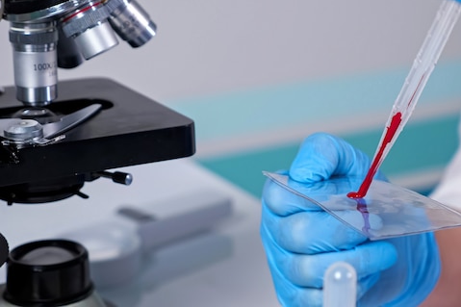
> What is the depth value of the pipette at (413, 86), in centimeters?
60.7 centimeters.
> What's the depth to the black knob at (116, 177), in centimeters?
61.9 centimeters.
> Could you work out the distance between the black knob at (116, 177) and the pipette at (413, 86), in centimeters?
16.3 centimeters.
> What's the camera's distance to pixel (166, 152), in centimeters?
62.3 centimeters.
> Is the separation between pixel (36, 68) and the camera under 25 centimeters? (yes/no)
No.
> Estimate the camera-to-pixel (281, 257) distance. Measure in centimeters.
65.5 centimeters.
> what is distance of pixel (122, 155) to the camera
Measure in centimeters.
61.1 centimeters.
